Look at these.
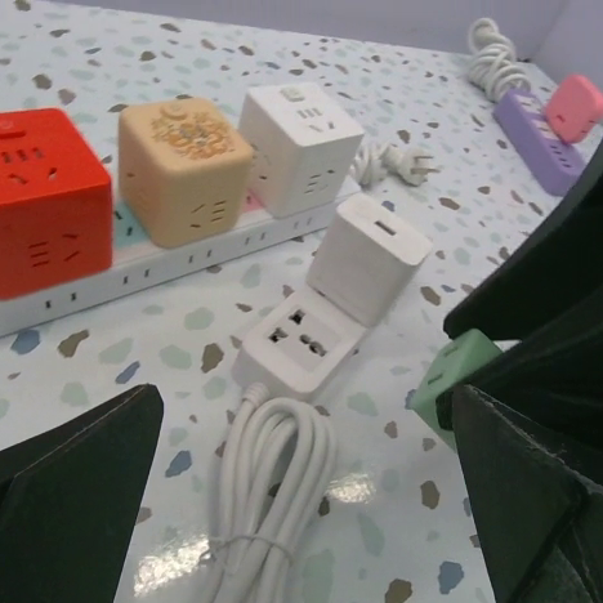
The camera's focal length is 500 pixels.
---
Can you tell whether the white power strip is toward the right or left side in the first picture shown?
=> left
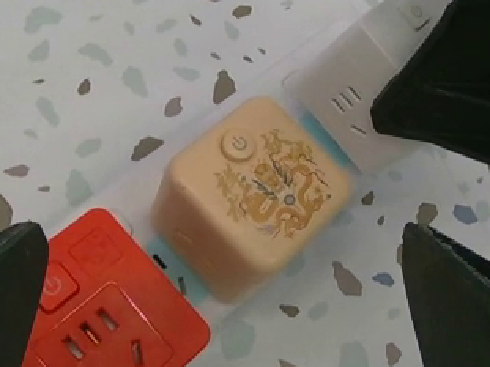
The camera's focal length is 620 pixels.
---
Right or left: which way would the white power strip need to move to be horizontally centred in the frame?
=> left
